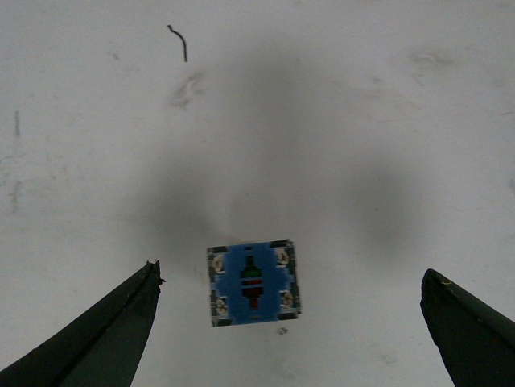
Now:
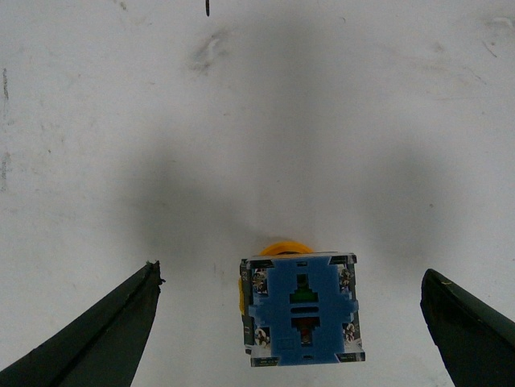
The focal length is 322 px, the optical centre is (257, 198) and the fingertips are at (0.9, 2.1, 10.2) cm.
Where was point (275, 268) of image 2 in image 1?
[229, 252]
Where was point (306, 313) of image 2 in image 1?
[253, 284]
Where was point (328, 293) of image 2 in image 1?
[269, 269]
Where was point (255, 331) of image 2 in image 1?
[216, 302]
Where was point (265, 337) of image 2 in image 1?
[224, 305]
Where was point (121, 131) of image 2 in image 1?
[114, 159]
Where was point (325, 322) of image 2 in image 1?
[267, 290]
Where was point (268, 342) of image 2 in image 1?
[225, 308]
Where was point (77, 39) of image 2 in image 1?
[77, 85]
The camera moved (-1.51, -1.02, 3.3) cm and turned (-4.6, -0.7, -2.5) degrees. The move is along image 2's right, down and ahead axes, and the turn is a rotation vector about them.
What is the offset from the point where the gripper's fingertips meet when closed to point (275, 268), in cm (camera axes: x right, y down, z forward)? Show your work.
Match in image 1: (229, 252)
Lens distortion: small
Corrected for the turn = (229, 252) rotated by (4.6, 0.7, 2.5) degrees = (231, 225)
Shift in x = 231 - 275 = -44 px
Pixels from centre = 231 - 257 = -26 px
Depth = (focal length * move right - pixels from centre * move ahead) / shift = (322 * (-1.51) - (-26) * 3.3) / (-44) = (-486.22 - (-85.8)) / (-44) = -400.42 / (-44) = 9.1 cm
Right of the camera = (x - centre x) * depth / focal length = (275 - 257) * 9.1 / 322 = 0.5 cm
Down from the camera = (y - centre y) * depth / focal length = (268 - 198) * 9.1 / 322 = 2.0 cm
Offset = (right, down, depth) - fingertips = (0.5, 2.0, 9.1) - (0.9, 2.1, 10.2) = (-0.4, -0.1, -1.1) cm
Is that point where the fingertips would close? yes
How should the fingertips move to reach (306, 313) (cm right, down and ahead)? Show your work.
Match in image 1: (253, 284)
Lens distortion: small
Corrected for the turn = (253, 284) rotated by (4.6, 0.7, 2.5) degrees = (254, 257)
Shift in y = 257 - 313 = -56 px
Pixels from centre = 257 - 198 = 59 px
Depth = (focal length * move down - pixels from centre * move ahead) / shift = (322 * (-1.02) - 59 * 3.3) / (-56) = (-328.44 - 194.7) / (-56) = -523.14 / (-56) = 9.3 cm
Right of the camera = (x - centre x) * depth / focal length = (306 - 257) * 9.3 / 322 = 1.4 cm
Down from the camera = (y - centre y) * depth / focal length = (313 - 198) * 9.3 / 322 = 3.3 cm
Offset = (right, down, depth) - fingertips = (1.4, 3.3, 9.3) - (0.9, 2.1, 10.2) = (0.5, 1.2, -0.9) cm
Is that point where the fingertips would close? yes
